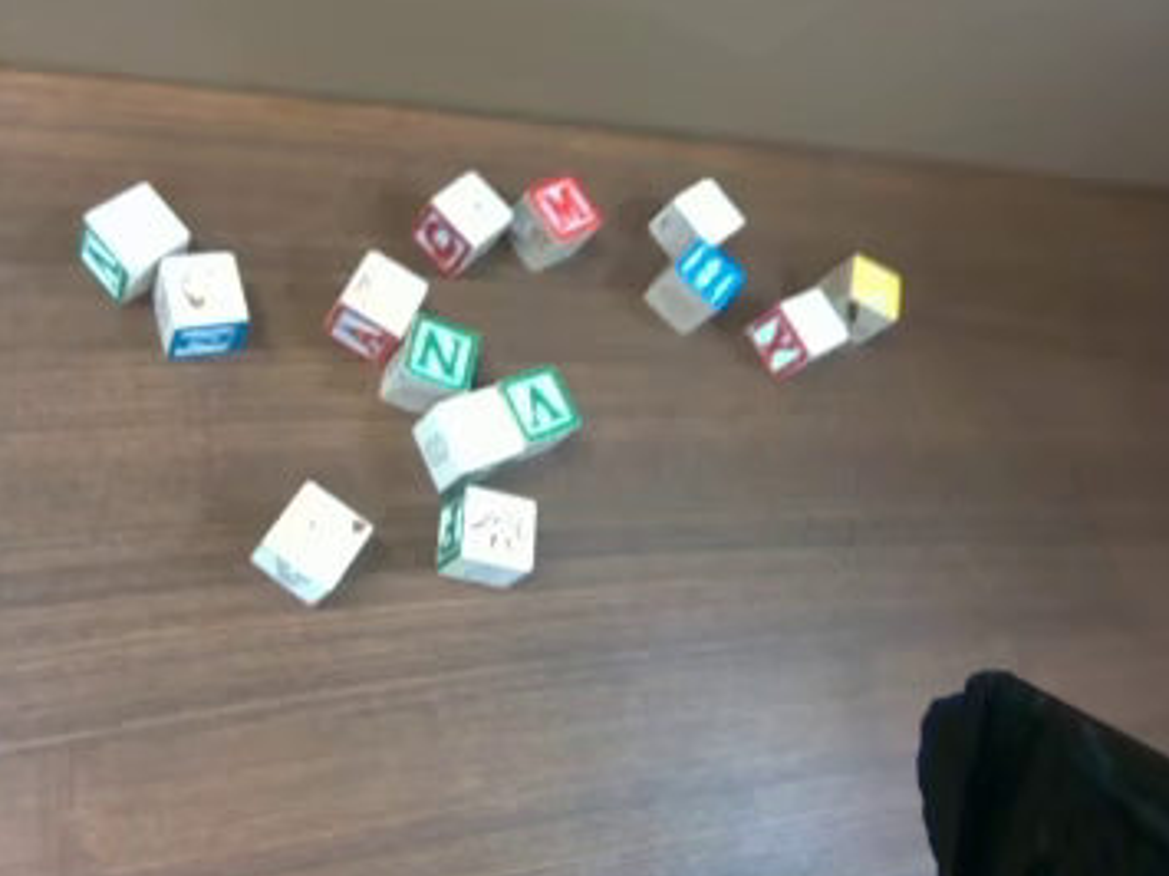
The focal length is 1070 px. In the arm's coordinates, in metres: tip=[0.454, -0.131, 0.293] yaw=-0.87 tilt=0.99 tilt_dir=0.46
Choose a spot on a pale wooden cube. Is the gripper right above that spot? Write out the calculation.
Pale wooden cube: at (311, 548)
Where the gripper would land: (110, 861)
Offset right in the picture ≈ 0.054 m
Offset up in the picture ≈ 0.104 m
Picture right, in the arm's axes = (cos(yaw), sin(yaw)) = (cos(-0.87), sin(-0.87)) = (0.645, -0.764)
Picture up, in the arm's axes = (-sin(yaw), cos(yaw)) = (0.764, 0.645)
Move = offset right · picture right + offset up · picture up = 0.054 · (0.645, -0.764) + 0.104 · (0.764, 0.645) = (0.114, 0.026) m
New position = tip + move = (0.454, -0.131) + (0.114, 0.026) = (0.568, -0.105) m
Length of the move = √(0.114² + 0.026²) = 0.117 m
Lined up (within 0.02 m)? 0.117 ≥ 0.02, so no
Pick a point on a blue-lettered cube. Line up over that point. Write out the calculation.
Blue-lettered cube: at (199, 301)
Where the gripper would land: (110, 861)
Offset right in the picture ≈ 0.003 m
Offset up in the picture ≈ 0.195 m
Picture right, in the arm's axes = (cos(yaw), sin(yaw)) = (cos(-0.87), sin(-0.87)) = (0.645, -0.764)
Picture up, in the arm's axes = (-sin(yaw), cos(yaw)) = (0.764, 0.645)
Move = offset right · picture right + offset up · picture up = 0.003 · (0.645, -0.764) + 0.195 · (0.764, 0.645) = (0.151, 0.123) m
New position = tip + move = (0.454, -0.131) + (0.151, 0.123) = (0.605, -0.008) m
Length of the move = √(0.151² + 0.123²) = 0.195 m
Lined up already (within 0.02 m)? 0.195 ≥ 0.02, so no
